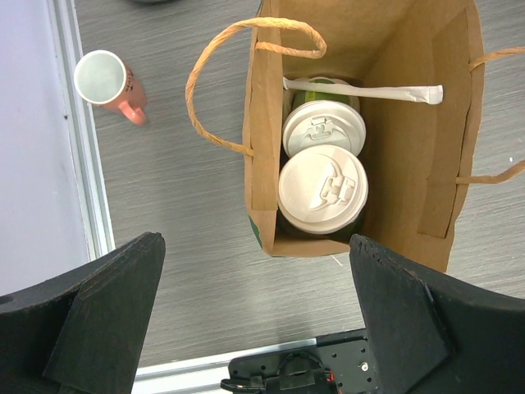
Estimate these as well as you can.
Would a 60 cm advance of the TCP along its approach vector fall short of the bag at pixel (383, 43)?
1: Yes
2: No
2
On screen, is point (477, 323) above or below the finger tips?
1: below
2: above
1
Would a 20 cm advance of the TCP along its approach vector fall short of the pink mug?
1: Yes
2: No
1
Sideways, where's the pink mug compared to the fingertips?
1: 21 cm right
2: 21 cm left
2
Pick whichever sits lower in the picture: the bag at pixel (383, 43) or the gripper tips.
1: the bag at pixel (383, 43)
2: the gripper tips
2
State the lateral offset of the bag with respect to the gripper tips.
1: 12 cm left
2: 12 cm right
2
